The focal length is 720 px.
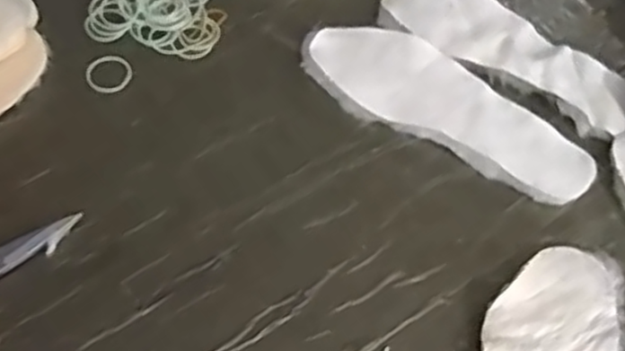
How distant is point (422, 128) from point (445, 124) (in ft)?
0.07

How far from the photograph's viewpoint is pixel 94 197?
57.9cm

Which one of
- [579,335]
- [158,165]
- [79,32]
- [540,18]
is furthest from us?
[540,18]

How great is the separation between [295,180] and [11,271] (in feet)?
0.79

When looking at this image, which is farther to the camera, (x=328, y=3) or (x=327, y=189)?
(x=328, y=3)

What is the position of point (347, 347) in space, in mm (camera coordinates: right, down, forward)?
(25, 128, 530)

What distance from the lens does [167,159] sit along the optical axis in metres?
0.61

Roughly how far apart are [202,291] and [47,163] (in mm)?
180

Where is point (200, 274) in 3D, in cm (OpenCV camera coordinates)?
(-8.8, 7.7, 55.4)

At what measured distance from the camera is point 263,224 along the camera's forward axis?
58.6 cm

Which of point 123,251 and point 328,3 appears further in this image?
point 328,3

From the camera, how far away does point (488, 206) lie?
616 mm

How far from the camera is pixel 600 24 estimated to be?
0.75 metres

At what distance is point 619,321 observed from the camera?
547 mm

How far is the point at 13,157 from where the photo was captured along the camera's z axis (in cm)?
59.9

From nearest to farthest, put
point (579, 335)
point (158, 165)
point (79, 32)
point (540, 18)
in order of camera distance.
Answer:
1. point (579, 335)
2. point (158, 165)
3. point (79, 32)
4. point (540, 18)

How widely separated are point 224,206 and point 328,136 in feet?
0.39

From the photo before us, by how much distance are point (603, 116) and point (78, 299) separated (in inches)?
18.84

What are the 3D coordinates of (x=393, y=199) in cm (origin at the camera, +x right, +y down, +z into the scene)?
(6.8, 2.1, 61.4)

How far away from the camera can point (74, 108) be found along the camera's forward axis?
0.64 m

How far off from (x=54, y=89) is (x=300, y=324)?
0.31m

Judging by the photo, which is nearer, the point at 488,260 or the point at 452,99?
the point at 488,260

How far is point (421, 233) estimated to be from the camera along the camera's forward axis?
598 millimetres
